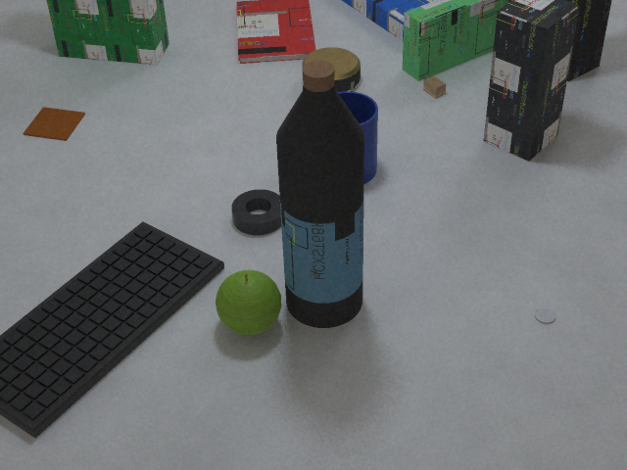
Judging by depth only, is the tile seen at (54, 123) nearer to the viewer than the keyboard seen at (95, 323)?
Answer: No
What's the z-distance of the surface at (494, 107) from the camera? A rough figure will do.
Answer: Around 4 ft
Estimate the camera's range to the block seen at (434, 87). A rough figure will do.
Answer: Around 5 ft
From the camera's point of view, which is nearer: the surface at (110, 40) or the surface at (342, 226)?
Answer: The surface at (342, 226)
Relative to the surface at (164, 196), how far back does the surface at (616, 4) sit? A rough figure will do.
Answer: Around 1 ft
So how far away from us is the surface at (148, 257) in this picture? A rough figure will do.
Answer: Around 4 ft
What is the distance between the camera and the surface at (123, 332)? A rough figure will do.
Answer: Around 4 ft
